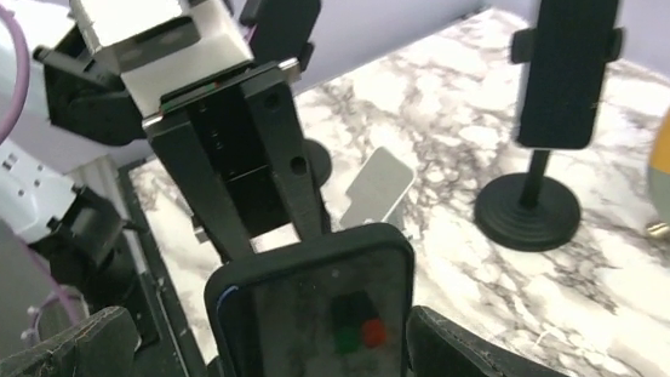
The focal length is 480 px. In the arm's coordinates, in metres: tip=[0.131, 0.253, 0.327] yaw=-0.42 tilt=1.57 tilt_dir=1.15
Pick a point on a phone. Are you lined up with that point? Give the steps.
Phone: at (574, 33)
Spot straight below the gripper: (282, 356)
Gap right in the image ≈ 0.225 m
Gap up in the image ≈ 0.295 m
Image right, in the arm's axes = (cos(yaw), sin(yaw)) = (cos(-0.42), sin(-0.42)) = (0.913, -0.408)
Image up, in the arm's axes = (-sin(yaw), cos(yaw)) = (0.408, 0.913)
Move = gap right · image right + gap up · image up = 0.225 · (0.913, -0.408) + 0.295 · (0.408, 0.913) = (0.326, 0.178) m
New position = tip + move = (0.131, 0.253) + (0.326, 0.178) = (0.457, 0.431) m
Distance to move = √(0.326² + 0.178²) = 0.371 m
Lined up (within 0.02 m)? 0.371 ≥ 0.02, so no
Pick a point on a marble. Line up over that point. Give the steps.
Marble: at (579, 307)
Spot straight below the gripper: (282, 356)
Gap right in the image ≈ 0.243 m
Gap up in the image ≈ 0.179 m
Image right, in the arm's axes = (cos(yaw), sin(yaw)) = (cos(-0.42), sin(-0.42)) = (0.913, -0.408)
Image up, in the arm's axes = (-sin(yaw), cos(yaw)) = (0.408, 0.913)
Move = gap right · image right + gap up · image up = 0.243 · (0.913, -0.408) + 0.179 · (0.408, 0.913) = (0.295, 0.064) m
New position = tip + move = (0.131, 0.253) + (0.295, 0.064) = (0.426, 0.317) m
Distance to move = √(0.295² + 0.064²) = 0.302 m
Lined up before moving (within 0.02 m)? 0.302 ≥ 0.02, so no
